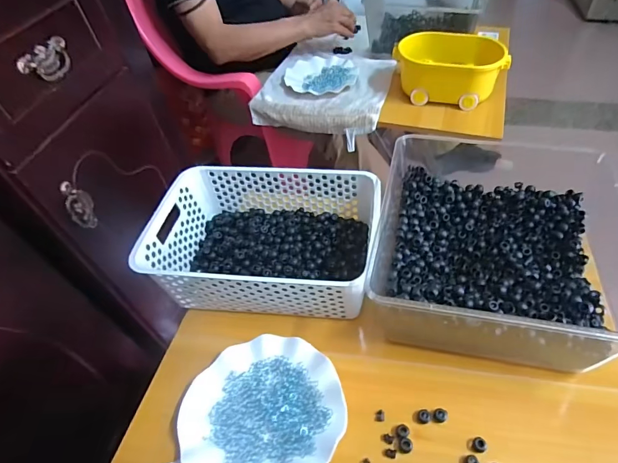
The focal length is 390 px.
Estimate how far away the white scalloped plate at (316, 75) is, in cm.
98.8
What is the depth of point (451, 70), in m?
0.834
